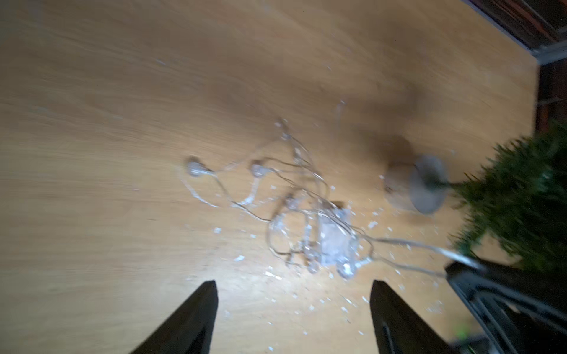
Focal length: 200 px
Roughly how far is point 499,98 from point 195,74 in the actual scene? Round it.
Answer:
71 cm
Distance of point 229,282 from the lens? Round it.
Answer:
26 cm
What's the camera's distance to point 183,115? Round it.
Answer:
24 cm
